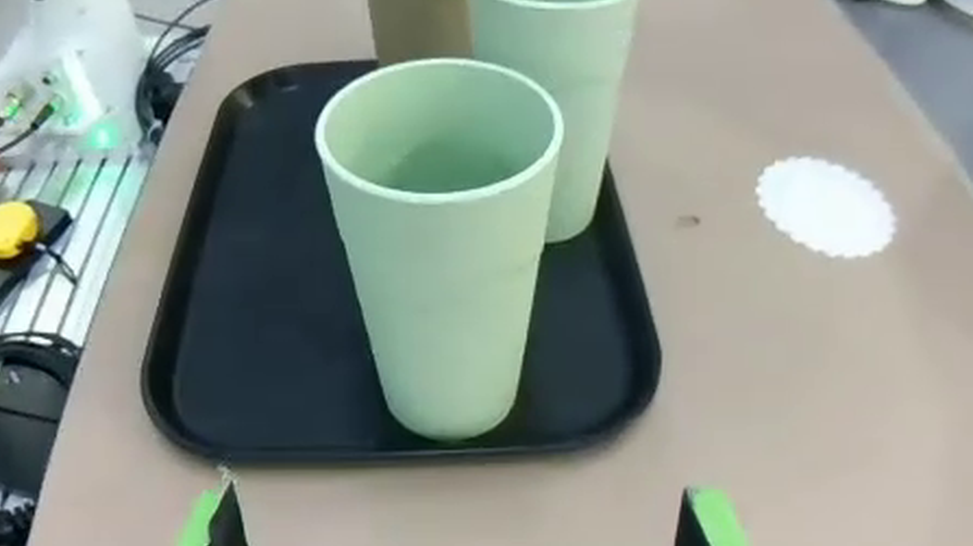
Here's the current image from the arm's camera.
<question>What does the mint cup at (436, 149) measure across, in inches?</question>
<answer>2.9</answer>
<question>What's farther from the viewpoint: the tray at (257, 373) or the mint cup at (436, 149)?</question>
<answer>tray</answer>
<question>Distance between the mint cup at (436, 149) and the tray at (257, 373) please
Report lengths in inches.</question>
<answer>6.1</answer>
